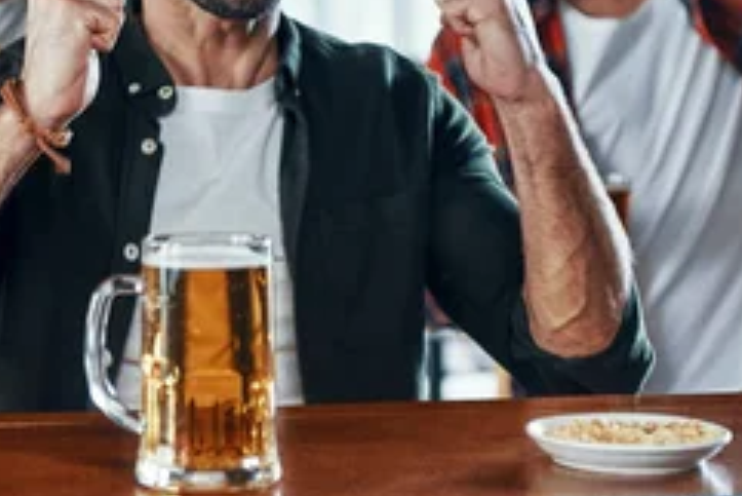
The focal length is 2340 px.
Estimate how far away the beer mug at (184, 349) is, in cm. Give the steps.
Edge pixels: (181, 235), (181, 495)
True span ≈ 19.1 cm
Span in the image = 495 - 235 = 260 px
Distance = focal length · true span / span in the image = 2340 · 19.1 / 260 = 171.9 cm
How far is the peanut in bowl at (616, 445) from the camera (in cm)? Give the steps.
Edge pixels: (528, 439), (732, 439)
True span ≈ 15.5 cm
Span in the image = 732 - 528 = 204 px
Distance = focal length · true span / span in the image = 2340 · 15.5 / 204 = 177.8 cm
